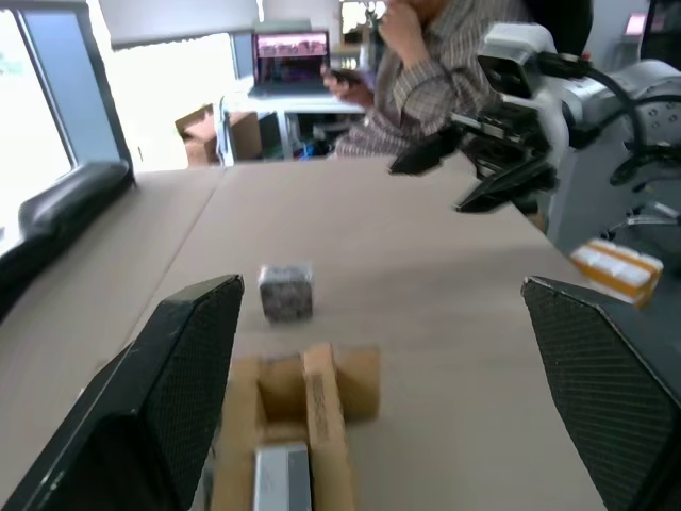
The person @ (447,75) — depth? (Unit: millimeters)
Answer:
It's about 863 millimeters away.
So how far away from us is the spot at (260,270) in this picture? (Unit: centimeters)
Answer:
It's about 40 centimeters away.
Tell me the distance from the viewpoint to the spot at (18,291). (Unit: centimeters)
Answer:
37 centimeters or so.
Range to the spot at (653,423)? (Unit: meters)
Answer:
The camera is 0.06 meters from the spot at (653,423).
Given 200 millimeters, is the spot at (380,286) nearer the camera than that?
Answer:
Nope.
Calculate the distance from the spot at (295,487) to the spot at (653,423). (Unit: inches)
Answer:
Somewhere around 6 inches.
